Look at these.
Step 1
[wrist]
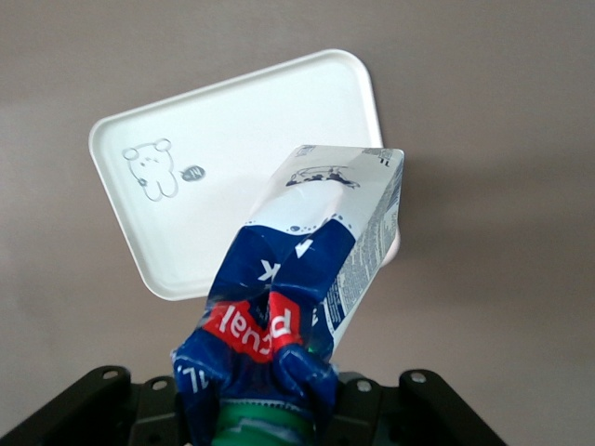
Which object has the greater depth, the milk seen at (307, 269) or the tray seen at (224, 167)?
The tray.

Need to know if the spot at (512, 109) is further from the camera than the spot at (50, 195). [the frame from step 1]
No.

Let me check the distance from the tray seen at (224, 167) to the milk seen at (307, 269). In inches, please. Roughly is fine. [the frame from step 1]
11 inches.

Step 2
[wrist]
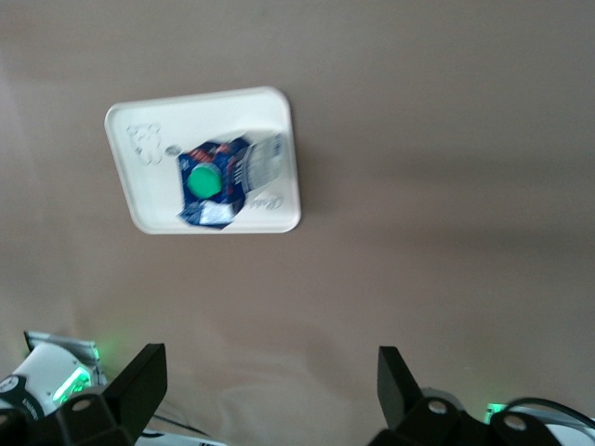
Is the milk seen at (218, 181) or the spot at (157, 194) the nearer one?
The milk seen at (218, 181).

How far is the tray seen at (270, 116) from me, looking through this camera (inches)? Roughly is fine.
21 inches.

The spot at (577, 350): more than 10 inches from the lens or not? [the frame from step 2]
Yes.

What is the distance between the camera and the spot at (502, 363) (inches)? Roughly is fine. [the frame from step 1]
16 inches.

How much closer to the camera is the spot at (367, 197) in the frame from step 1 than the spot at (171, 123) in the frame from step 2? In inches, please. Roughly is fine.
15 inches.

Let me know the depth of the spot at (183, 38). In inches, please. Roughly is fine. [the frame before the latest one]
14 inches.

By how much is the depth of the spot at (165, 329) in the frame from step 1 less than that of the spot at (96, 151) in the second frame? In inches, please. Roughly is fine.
6 inches.

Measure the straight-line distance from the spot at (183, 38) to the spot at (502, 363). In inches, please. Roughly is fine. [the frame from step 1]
19 inches.

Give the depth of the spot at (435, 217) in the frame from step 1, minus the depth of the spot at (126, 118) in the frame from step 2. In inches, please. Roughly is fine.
-8 inches.

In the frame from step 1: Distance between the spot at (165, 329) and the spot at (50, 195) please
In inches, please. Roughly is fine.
9 inches.

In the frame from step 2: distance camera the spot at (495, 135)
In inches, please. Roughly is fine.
18 inches.

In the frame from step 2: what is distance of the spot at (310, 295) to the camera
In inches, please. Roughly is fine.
25 inches.

